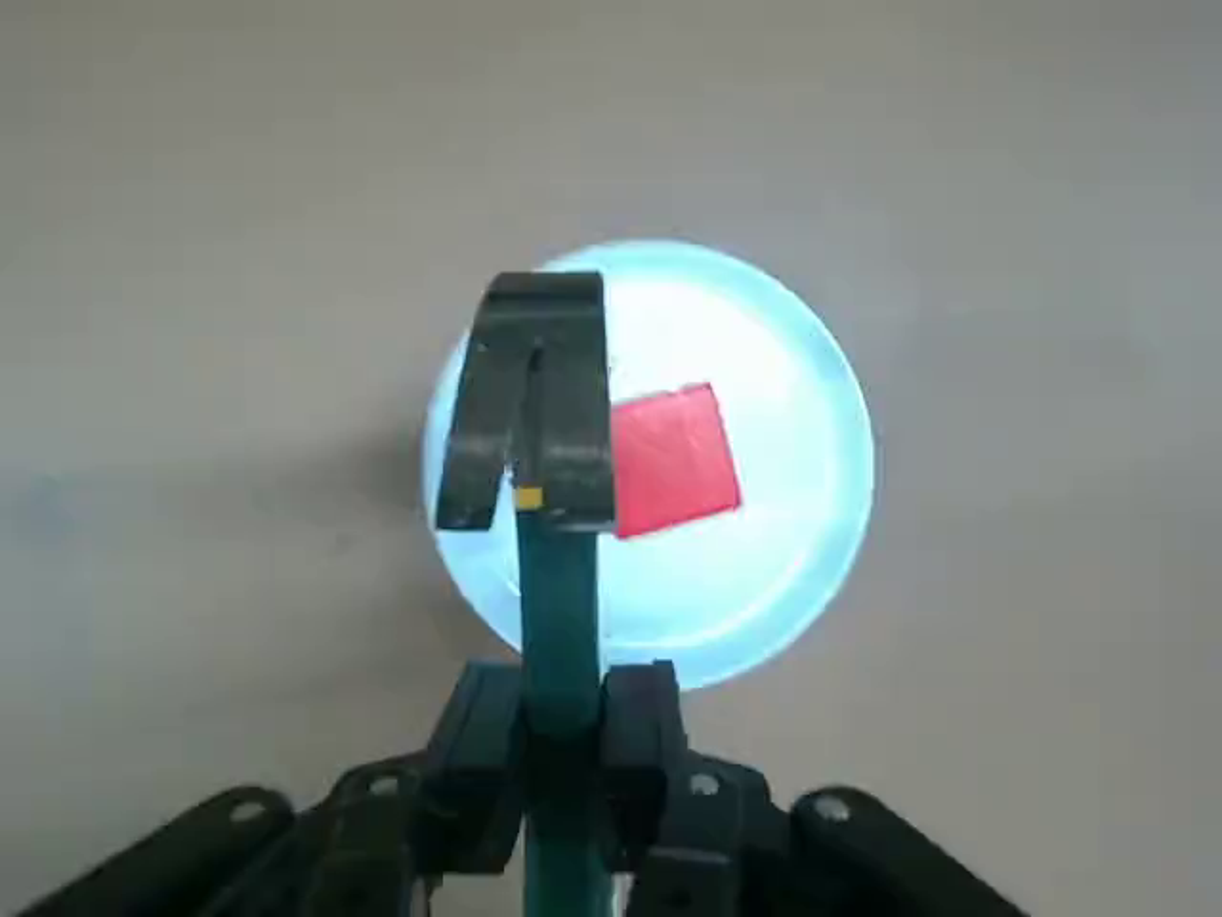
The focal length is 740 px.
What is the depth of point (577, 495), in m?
0.103
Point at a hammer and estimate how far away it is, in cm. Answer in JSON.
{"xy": [545, 518], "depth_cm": 10.4}
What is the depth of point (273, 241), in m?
0.303
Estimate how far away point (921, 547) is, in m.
0.333
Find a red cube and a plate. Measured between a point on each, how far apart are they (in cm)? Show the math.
Red cube: pixel (673, 461), depth ≈ 26.9 cm
Plate: pixel (802, 383), depth ≈ 31.7 cm
Offset across the image ≈ 6.8 cm
Depth offset = 31.7 − 26.9 = 4.8 cm
Straight-line distance = √(offset across the image² + depth offset²) = √(6.8² + 4.8²) = 8.3 cm
